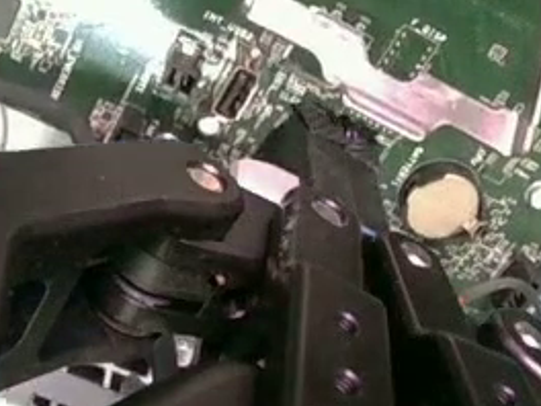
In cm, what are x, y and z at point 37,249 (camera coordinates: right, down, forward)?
(-2.5, 0.5, 8.6)

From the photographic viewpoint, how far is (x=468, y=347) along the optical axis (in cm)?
10.2

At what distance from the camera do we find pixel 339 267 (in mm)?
113

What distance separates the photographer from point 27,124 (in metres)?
0.22

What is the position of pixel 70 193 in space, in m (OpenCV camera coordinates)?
(-0.023, -0.001, 0.093)

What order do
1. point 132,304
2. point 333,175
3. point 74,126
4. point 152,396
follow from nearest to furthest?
point 152,396, point 132,304, point 333,175, point 74,126

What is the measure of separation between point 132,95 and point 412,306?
0.11 meters

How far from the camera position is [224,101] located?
0.19 meters

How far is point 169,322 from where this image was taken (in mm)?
110

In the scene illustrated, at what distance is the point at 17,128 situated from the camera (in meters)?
0.22

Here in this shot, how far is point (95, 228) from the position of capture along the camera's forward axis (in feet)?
0.31

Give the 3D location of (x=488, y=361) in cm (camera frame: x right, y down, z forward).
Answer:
(2.7, 2.0, 10.1)

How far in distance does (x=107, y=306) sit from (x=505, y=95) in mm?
132

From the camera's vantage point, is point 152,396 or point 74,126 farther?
point 74,126

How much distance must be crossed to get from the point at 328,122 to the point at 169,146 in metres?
0.05

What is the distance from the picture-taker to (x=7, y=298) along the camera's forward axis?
74 millimetres

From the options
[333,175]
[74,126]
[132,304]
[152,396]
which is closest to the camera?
[152,396]

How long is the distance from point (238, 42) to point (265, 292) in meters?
0.10

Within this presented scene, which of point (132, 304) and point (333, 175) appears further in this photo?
point (333, 175)

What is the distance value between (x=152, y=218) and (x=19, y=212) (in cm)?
2.1

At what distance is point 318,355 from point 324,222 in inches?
1.63

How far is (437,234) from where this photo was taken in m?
0.22
